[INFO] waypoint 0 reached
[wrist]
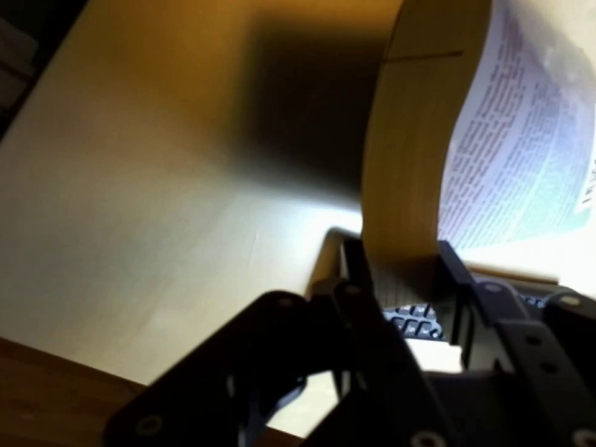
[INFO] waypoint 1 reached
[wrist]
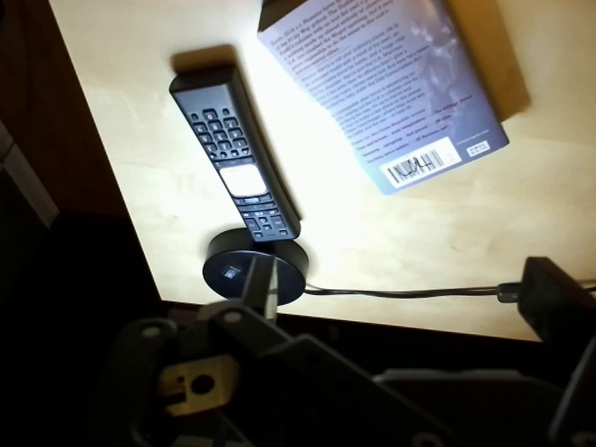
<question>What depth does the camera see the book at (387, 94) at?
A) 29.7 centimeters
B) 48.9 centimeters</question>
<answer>A) 29.7 centimeters</answer>
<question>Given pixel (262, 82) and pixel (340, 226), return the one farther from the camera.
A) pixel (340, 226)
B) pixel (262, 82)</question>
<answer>A) pixel (340, 226)</answer>
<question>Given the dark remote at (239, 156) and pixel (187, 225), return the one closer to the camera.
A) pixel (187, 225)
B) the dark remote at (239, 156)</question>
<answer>B) the dark remote at (239, 156)</answer>
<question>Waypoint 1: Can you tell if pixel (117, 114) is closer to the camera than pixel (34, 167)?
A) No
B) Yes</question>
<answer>B) Yes</answer>
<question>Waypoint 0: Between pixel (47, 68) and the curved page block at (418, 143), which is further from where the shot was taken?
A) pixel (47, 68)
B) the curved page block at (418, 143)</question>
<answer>A) pixel (47, 68)</answer>
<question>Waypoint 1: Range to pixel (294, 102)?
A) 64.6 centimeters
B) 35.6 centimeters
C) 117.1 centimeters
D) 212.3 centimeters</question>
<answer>B) 35.6 centimeters</answer>
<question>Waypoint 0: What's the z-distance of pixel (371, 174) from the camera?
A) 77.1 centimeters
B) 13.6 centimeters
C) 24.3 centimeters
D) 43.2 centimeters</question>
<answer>B) 13.6 centimeters</answer>
